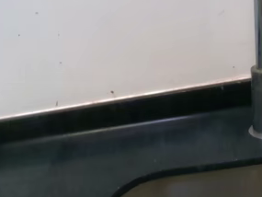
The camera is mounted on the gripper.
Pixel (97, 189) vs pixel (22, 79), which is nearer the lens?
Pixel (97, 189).

Pixel (223, 15) vs the chrome tap at (260, 42), which is nearer the lens?
The chrome tap at (260, 42).

Looking at this photo, what's the depth of pixel (62, 104), in centimeters?
52.9 centimeters.

What's the z-distance of pixel (59, 92) from the camera, in centimeters?
52.2 centimeters.

Where along the depth axis is pixel (68, 139), counting from the camera, in centimeters?
51.8 centimeters.

is the camera less than 20 centimeters away from pixel (56, 61)
Nope.

Work out how far the chrome tap at (260, 42) is from pixel (68, 139). Use centimeters.
33.6 centimeters.

